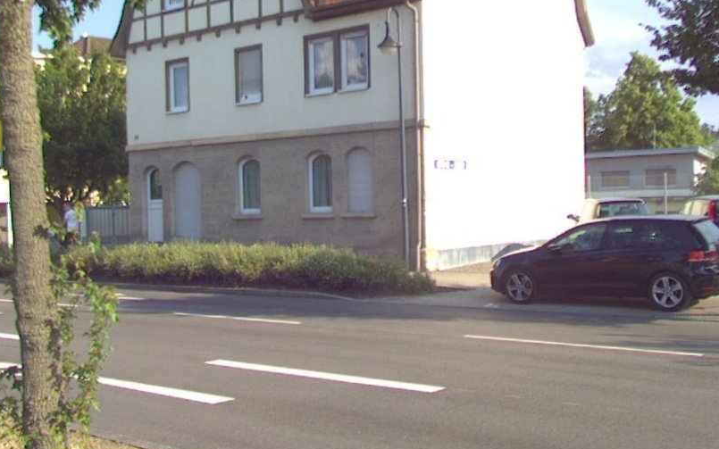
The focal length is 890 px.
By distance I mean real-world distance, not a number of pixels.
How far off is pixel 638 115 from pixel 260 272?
2592 inches

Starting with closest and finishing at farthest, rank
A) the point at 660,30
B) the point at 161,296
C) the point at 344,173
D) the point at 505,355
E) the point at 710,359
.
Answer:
1. the point at 710,359
2. the point at 505,355
3. the point at 660,30
4. the point at 161,296
5. the point at 344,173

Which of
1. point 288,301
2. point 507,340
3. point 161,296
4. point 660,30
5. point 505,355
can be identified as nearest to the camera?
point 505,355

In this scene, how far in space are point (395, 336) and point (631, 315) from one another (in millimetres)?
4326

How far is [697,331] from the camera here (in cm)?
1259

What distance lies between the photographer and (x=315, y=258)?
62.3 ft

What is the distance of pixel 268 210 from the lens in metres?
24.2

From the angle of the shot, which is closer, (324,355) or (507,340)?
(324,355)

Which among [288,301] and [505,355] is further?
[288,301]

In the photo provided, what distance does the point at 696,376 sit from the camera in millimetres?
8831

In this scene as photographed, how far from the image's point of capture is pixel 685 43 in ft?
46.1

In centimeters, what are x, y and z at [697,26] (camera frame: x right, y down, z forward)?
(515, -294, 1386)

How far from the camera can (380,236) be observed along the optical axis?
21908mm

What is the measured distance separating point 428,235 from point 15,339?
1074 cm

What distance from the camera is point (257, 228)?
24.4 meters

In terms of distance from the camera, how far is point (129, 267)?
74.3 ft

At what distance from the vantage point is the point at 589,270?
14808 mm

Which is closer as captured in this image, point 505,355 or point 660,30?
point 505,355

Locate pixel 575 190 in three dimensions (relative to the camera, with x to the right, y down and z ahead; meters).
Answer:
(6.65, -1.03, 27.82)

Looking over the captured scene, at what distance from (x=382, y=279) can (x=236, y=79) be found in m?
9.23

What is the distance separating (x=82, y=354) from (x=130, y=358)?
1015mm

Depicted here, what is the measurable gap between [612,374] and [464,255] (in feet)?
44.7

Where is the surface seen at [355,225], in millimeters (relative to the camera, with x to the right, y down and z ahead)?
(-133, 17, 22312)
